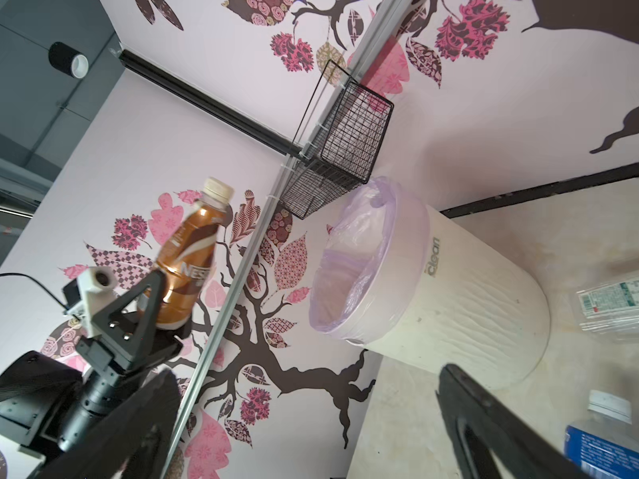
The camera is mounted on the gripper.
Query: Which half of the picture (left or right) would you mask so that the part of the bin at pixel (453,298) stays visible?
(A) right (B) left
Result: (B) left
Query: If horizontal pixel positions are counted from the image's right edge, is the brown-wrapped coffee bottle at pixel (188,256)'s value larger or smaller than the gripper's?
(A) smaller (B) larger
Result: (B) larger
